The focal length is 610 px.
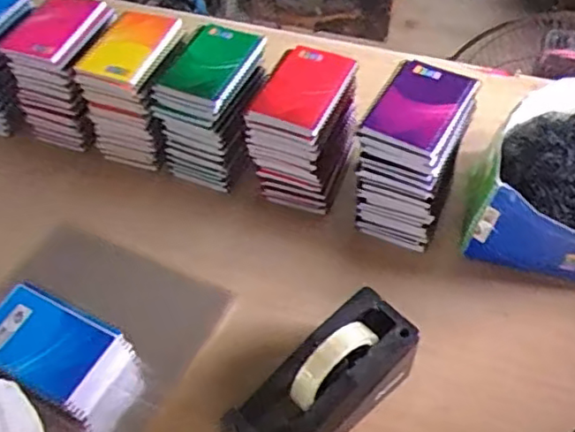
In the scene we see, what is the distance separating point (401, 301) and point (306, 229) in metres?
0.158

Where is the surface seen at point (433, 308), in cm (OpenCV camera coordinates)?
(17.1, 10.9, 71.9)

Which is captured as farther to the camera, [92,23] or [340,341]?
[92,23]

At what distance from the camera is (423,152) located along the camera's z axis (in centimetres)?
65.9

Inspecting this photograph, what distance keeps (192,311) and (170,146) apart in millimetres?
241

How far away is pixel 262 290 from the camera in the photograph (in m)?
0.734

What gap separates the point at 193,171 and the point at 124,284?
190mm

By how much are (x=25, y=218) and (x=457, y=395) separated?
1.975ft

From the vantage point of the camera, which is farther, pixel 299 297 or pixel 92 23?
pixel 92 23

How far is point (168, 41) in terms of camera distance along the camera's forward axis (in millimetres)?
821

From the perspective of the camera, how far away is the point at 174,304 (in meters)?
0.721

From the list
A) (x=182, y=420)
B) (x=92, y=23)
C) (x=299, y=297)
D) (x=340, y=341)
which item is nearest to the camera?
(x=340, y=341)

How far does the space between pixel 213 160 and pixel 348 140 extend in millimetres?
188

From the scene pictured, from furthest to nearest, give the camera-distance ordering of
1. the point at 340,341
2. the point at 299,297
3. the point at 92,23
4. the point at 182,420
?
the point at 92,23 > the point at 299,297 > the point at 182,420 > the point at 340,341

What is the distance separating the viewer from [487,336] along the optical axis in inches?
27.21

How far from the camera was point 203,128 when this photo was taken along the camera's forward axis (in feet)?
2.501

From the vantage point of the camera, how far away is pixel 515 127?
2.675 ft

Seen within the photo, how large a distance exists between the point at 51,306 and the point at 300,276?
0.286 meters

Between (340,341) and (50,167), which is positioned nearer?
(340,341)

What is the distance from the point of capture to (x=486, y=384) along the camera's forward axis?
657 millimetres

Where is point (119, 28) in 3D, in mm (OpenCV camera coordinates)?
(-230, -256, 836)

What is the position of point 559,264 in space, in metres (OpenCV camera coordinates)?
(0.306, 0.055, 0.687)

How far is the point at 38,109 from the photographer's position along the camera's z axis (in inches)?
34.64
